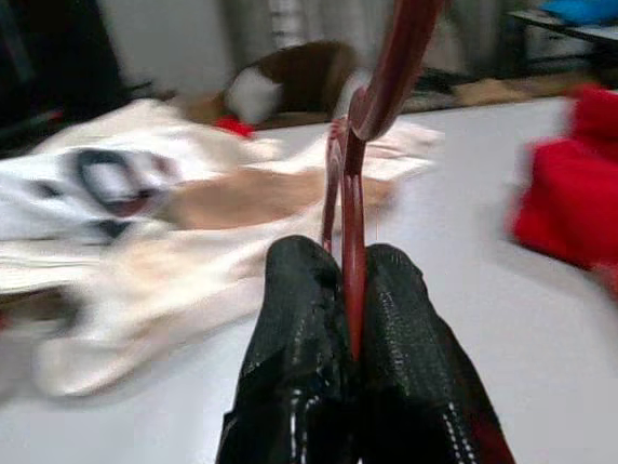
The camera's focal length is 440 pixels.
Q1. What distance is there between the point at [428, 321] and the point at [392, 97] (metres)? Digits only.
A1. 0.034

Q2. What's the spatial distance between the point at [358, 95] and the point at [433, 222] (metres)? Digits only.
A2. 0.383

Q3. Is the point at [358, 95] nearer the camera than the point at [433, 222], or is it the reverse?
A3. point at [358, 95]

